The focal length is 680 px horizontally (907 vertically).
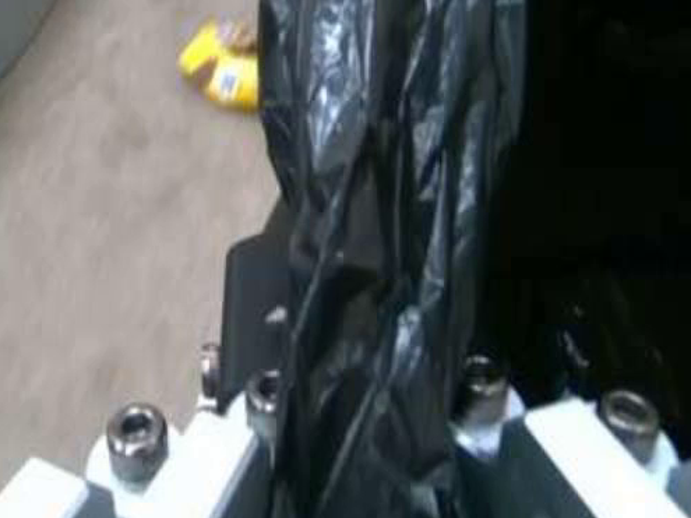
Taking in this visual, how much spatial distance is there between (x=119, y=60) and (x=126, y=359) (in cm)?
32.9

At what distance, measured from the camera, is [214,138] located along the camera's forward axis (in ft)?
2.212

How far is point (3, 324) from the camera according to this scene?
0.551 metres

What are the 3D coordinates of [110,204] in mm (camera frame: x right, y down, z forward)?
(-224, -38, 627)

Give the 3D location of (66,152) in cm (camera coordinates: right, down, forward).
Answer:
(-28.8, -8.2, 66.9)

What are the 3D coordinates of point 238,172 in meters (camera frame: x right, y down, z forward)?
(-0.104, -0.062, 0.649)

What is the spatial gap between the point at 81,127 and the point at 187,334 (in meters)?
0.256

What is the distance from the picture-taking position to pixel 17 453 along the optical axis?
48.9cm

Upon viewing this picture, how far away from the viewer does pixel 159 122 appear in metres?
0.690

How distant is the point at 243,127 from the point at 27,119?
244mm

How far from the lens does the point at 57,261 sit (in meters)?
0.589

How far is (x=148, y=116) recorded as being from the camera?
696 millimetres

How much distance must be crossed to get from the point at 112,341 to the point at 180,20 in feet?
1.202

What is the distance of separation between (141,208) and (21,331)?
13.9 centimetres

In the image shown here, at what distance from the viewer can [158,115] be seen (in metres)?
0.699

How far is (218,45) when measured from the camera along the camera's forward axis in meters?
0.717

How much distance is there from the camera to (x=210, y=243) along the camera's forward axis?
1.973ft
